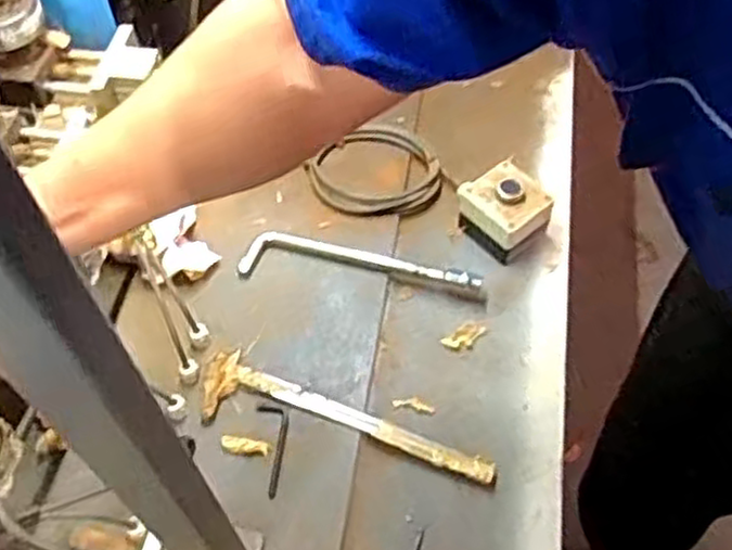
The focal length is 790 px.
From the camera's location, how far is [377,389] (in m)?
0.794

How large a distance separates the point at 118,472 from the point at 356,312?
307 mm

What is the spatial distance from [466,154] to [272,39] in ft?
1.715

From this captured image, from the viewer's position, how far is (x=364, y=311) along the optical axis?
0.839 meters

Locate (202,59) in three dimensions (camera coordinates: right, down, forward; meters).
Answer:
(-0.096, -0.126, 0.458)

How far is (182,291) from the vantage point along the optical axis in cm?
84.3

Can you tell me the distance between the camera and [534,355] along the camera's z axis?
2.712ft

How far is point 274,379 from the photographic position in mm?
791

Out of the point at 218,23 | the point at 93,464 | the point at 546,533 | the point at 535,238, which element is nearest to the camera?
the point at 218,23

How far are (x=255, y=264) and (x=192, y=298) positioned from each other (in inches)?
3.09

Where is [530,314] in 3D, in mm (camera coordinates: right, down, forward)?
(177, 42, 853)

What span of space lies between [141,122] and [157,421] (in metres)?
0.183

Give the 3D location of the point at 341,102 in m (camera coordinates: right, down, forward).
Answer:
(-0.014, -0.099, 0.451)

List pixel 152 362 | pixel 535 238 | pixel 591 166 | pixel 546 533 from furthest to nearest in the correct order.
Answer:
pixel 591 166
pixel 535 238
pixel 152 362
pixel 546 533

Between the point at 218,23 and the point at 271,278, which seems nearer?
the point at 218,23

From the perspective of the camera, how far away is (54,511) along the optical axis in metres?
0.679

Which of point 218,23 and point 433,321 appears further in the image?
point 433,321

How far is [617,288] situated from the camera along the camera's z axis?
1510 millimetres

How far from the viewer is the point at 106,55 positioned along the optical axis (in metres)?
0.801

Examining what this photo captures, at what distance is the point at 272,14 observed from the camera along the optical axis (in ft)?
1.438

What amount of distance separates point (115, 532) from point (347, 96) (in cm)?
47.3

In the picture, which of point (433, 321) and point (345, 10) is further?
point (433, 321)

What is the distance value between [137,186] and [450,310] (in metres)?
0.429
